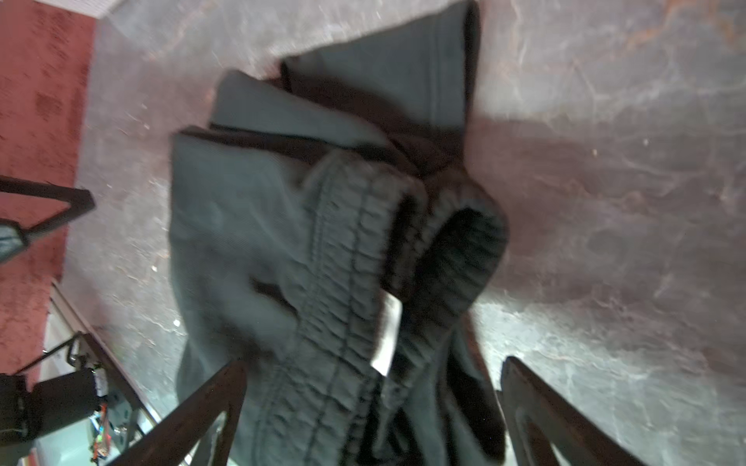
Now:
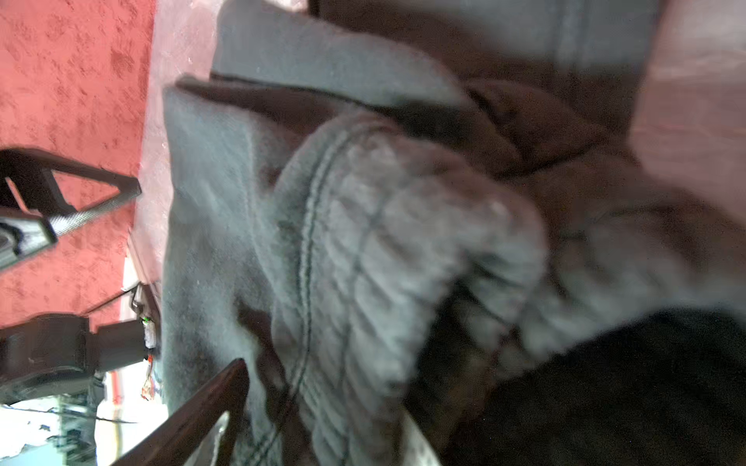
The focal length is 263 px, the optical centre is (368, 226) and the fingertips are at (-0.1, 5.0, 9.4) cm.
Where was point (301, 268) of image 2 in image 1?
[315, 234]
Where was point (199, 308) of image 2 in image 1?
[217, 295]
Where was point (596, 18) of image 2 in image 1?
[444, 102]
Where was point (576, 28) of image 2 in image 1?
[436, 107]
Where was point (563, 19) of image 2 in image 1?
[431, 103]
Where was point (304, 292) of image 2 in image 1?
[316, 249]
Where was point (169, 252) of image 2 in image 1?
[180, 262]
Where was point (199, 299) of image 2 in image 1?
[217, 289]
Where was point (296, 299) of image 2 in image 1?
[309, 256]
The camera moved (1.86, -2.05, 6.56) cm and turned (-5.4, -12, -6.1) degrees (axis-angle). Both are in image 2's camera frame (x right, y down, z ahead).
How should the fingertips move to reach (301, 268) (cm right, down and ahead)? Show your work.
In image 1: (315, 234)
Lens distortion: small
Without the rotation = (315, 234) rotated by (5.4, 12, 6.1) degrees = (371, 207)
Shift in x = 371 - 301 = 70 px
Pixels from centre = 371 - 368 = 3 px
Depth = (focal length * move right - pixels from centre * move ahead) / shift = (263 * 1.86 - 3 * 6.56) / 70 = (489.18 - 19.68) / 70 = 469.5 / 70 = 6.7 cm
Right of the camera = (x - centre x) * depth / focal length = (301 - 368) * 6.7 / 263 = -1.7 cm
Down from the camera = (y - centre y) * depth / focal length = (268 - 226) * 6.7 / 263 = 1.1 cm
From the fingertips = (right, down, depth) - fingertips = (-1.7, 1.1, 6.7) - (-0.1, 5.0, 9.4) = (-1.6, -3.9, -2.7) cm
Between the fingers? no
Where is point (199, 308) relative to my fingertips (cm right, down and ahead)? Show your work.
In image 1: (217, 295)
Lens distortion: small
Without the rotation = (217, 295) rotated by (5.4, 12, 6.1) degrees = (281, 252)
Shift in x = 281 - 199 = 82 px
Pixels from centre = 281 - 368 = -87 px
Depth = (focal length * move right - pixels from centre * move ahead) / shift = (263 * 1.86 - (-87) * 6.56) / 82 = (489.18 - (-570.72)) / 82 = 1059.9 / 82 = 12.9 cm
Right of the camera ~ -8.3 cm
Down from the camera ~ 3.8 cm
From the fingertips = (right, down, depth) - fingertips = (-8.3, 3.8, 12.9) - (-0.1, 5.0, 9.4) = (-8.2, -1.2, 3.5) cm
Between the fingers? no
